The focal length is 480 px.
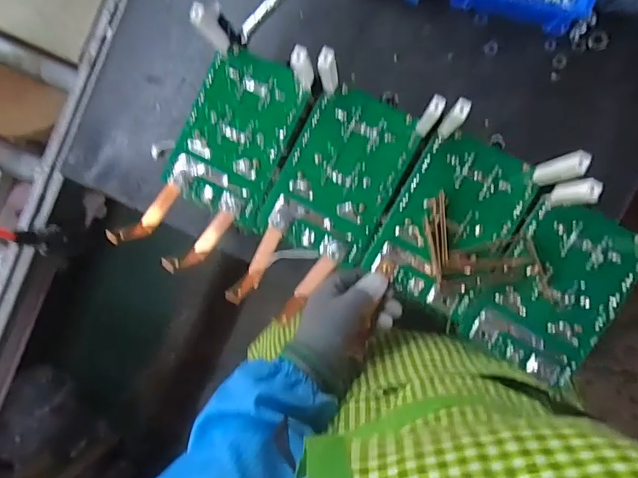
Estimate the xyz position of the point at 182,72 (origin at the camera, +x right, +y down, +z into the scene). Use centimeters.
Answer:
(-18.3, -22.3, 62.8)

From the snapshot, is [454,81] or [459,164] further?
[454,81]

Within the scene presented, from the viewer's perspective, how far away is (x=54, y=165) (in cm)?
66.6

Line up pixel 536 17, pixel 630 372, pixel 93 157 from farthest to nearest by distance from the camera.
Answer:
pixel 630 372 > pixel 93 157 > pixel 536 17

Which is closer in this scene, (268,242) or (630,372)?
(268,242)

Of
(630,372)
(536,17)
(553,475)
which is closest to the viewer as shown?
(553,475)

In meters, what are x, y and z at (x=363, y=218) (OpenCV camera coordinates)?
(0.044, -0.021, 0.497)

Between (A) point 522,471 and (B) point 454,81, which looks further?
(B) point 454,81

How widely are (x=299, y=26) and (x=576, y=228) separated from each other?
409mm

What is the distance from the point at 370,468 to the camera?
0.793 ft

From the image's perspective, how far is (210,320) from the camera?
4.531ft

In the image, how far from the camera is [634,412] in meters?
1.303

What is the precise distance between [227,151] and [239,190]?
44mm

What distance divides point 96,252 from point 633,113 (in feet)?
4.272

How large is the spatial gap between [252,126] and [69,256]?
1090 millimetres

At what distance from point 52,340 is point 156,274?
1.178 ft

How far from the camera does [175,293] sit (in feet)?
4.538

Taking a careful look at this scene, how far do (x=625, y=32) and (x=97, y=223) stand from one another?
1310 millimetres

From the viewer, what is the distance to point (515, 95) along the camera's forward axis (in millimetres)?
613

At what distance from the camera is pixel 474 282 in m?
0.489

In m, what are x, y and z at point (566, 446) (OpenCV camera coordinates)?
(0.113, 0.095, 0.230)

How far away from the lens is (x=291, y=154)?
50.4cm

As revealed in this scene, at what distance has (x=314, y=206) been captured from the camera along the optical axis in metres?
0.502
